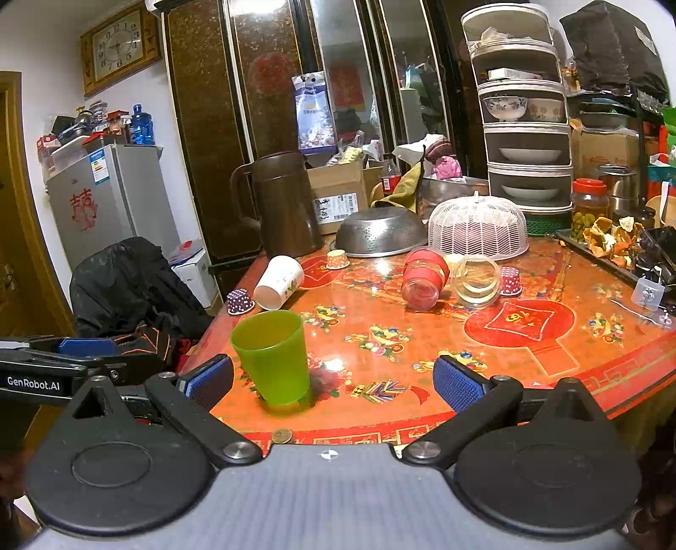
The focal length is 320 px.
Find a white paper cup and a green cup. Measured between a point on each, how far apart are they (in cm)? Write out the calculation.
White paper cup: at (282, 276), depth ≈ 51.1 cm
Green cup: at (278, 352), depth ≈ 27.2 cm
Offset in the image plane ≈ 8.0 cm
Depth offset = 51.1 - 27.2 = 23.9 cm
Straight-line distance = √(offset in the image plane² + depth offset²) = √(8.0² + 23.9²) = 25.2 cm
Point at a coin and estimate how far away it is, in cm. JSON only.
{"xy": [280, 436], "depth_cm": 26.6}
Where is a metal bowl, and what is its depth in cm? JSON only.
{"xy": [388, 229], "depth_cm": 68.3}
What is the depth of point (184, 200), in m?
1.765
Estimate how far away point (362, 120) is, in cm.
121.2
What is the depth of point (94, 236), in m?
1.220
